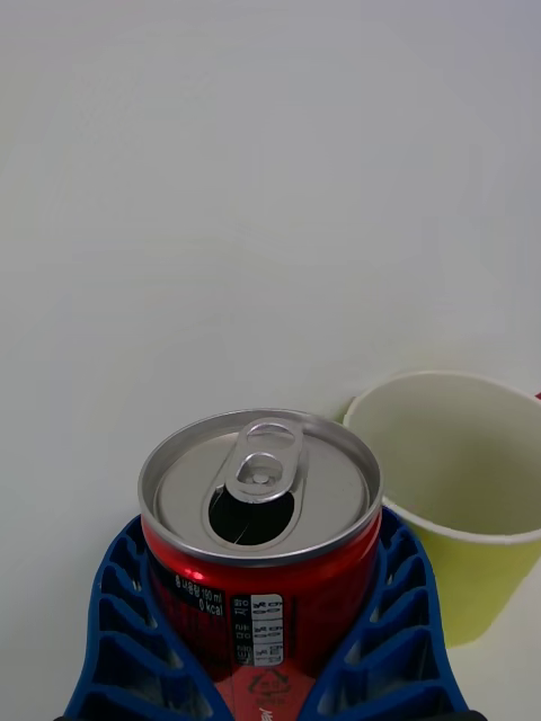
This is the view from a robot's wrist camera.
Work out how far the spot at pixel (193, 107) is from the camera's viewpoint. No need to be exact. 11 inches
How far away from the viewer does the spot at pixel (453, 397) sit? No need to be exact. 19 inches
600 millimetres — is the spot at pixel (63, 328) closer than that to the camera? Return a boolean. true
